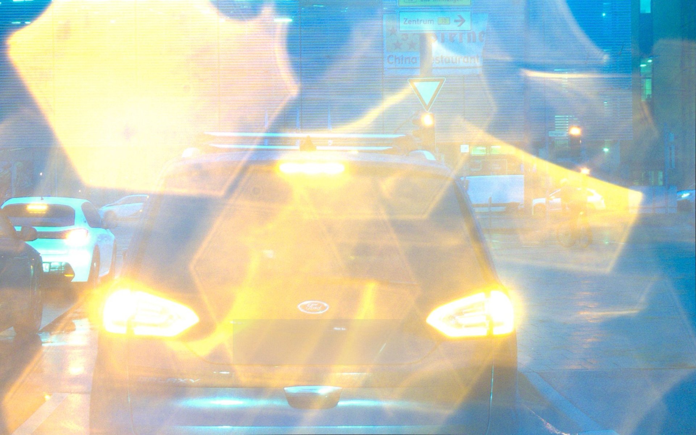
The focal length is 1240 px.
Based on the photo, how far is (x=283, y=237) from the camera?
4.77m

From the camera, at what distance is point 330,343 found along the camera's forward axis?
4.75 m

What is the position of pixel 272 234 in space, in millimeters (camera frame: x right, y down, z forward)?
(-283, 82, 4782)

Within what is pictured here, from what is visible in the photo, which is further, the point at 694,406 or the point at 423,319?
the point at 694,406

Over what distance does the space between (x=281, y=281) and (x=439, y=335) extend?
0.64 metres

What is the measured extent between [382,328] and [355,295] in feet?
0.53

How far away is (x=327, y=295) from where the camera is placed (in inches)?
186

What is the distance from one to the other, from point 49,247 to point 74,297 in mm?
783

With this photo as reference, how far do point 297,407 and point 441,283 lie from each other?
0.72m

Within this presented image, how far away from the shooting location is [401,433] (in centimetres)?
467

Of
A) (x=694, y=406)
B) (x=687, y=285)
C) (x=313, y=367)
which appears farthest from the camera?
(x=687, y=285)

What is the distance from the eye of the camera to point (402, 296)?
15.4 feet

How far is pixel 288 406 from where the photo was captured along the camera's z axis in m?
4.70

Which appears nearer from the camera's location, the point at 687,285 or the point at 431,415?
the point at 431,415

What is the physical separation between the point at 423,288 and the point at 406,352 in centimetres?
25

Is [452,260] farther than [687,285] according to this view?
No

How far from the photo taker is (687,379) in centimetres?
997

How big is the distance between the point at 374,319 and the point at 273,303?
39 cm

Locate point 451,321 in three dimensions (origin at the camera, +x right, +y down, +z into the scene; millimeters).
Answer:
(409, 416, 4783)

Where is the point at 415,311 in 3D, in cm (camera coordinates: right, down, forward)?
(26, 37, 468)

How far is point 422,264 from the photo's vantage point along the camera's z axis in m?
4.77

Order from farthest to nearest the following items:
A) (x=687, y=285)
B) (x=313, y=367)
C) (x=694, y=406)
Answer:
(x=687, y=285)
(x=694, y=406)
(x=313, y=367)

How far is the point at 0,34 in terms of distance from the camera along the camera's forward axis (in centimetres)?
2577
